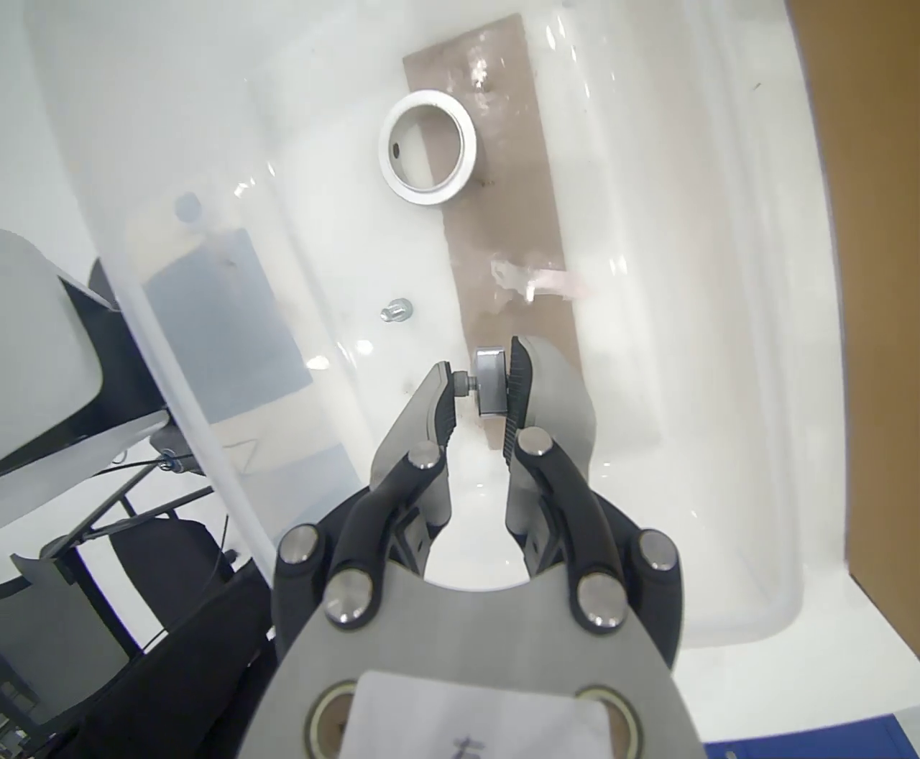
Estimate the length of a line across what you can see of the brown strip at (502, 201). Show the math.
Actual span ≈ 5.6 cm
Edges: (443, 213), (553, 191)
Span in the image = √((553 − 443)² + (213 − 191)²) = 112 px
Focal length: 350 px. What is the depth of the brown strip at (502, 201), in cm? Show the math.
Depth = focal length × actual span ÷ span in the image = 350 × 5.6 ÷ 112 = 17.5 cm
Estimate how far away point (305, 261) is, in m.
0.202
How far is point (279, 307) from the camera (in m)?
0.214
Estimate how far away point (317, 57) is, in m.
0.169
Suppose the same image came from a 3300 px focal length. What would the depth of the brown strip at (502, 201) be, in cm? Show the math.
Depth = focal length × actual span ÷ span in the image = 3300 × 5.6 ÷ 112 = 165.0 cm
